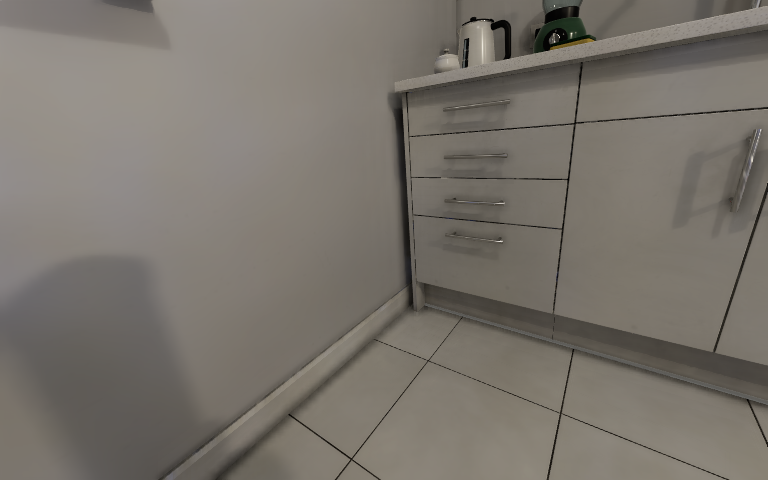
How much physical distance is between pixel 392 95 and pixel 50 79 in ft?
2.918

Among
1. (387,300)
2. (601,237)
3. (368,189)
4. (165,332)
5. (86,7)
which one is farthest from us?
(387,300)

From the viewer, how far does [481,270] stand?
109.6 cm

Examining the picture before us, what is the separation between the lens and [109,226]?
52.5 cm

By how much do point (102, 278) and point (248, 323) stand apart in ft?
1.025

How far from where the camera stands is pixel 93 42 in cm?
48.1

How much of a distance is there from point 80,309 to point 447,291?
3.628 ft

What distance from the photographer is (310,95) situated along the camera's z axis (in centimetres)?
82.2

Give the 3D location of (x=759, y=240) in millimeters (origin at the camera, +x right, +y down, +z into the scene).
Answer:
(829, 1, 674)

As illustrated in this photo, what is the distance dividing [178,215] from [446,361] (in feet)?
2.915

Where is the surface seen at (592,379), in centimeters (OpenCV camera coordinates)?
(62.9, 42.1, 92.0)

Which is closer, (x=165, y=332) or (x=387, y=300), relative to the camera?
(x=165, y=332)

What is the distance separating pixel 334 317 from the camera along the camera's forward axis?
101.5 cm

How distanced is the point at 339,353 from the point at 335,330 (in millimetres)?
83

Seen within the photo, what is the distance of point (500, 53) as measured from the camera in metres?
1.357

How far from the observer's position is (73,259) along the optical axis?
0.495m

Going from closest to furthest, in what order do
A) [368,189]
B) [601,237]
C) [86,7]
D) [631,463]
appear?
[86,7], [631,463], [601,237], [368,189]

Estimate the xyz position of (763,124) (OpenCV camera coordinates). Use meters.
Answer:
(0.773, -0.235, 0.621)

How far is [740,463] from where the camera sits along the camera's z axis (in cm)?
67.2

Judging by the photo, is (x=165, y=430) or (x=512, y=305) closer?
(x=165, y=430)

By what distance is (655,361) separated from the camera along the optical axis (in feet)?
3.015

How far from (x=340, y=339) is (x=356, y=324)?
0.305ft
